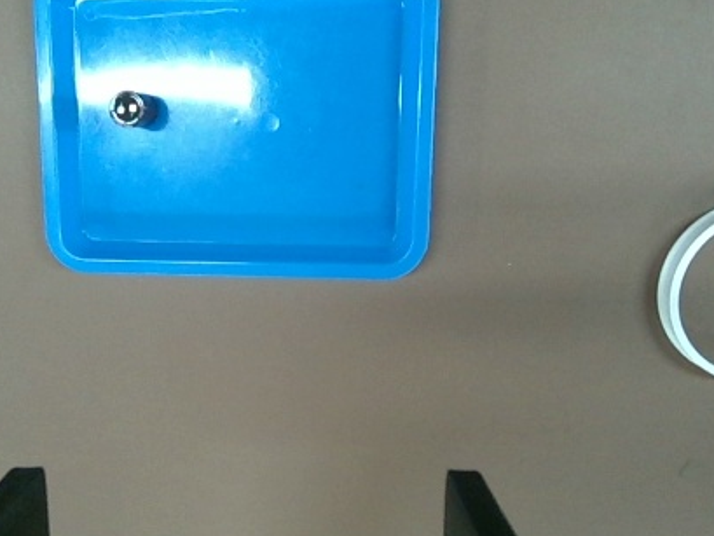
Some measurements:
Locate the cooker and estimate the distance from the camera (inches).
The camera can't see the cooker from here.
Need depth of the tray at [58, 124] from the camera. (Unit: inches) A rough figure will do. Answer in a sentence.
The depth is 22 inches.
